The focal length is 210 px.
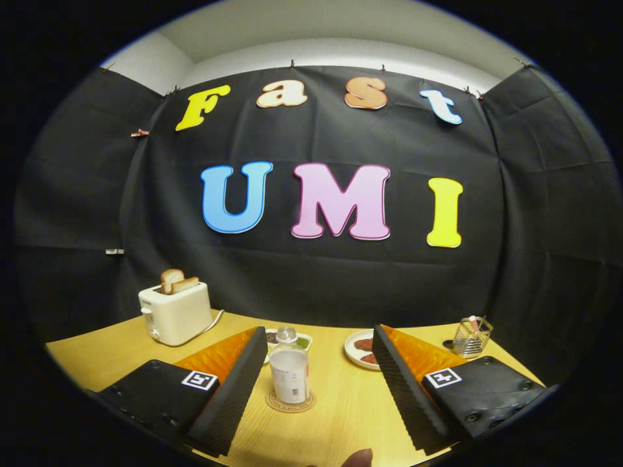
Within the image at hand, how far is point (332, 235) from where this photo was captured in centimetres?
71.8

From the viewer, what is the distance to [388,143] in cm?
69.9

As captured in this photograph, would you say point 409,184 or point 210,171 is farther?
point 210,171

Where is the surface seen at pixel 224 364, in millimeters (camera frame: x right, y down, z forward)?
(-46, 77, 83)

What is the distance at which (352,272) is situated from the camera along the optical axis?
706mm

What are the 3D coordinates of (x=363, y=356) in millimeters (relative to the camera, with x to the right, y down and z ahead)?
(121, 340, 422)

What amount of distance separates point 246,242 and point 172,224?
402 mm

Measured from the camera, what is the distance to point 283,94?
0.777 meters

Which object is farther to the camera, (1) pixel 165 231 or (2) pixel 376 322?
(1) pixel 165 231

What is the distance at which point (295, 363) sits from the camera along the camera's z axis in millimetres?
231

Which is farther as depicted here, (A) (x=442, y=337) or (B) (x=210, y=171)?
(B) (x=210, y=171)

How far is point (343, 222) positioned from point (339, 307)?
0.345 meters

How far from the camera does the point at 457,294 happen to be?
647 millimetres

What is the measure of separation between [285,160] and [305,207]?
0.225 meters

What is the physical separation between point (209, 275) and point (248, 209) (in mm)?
354

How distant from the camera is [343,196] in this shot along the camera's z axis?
2.342ft

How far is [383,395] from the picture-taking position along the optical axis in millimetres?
265
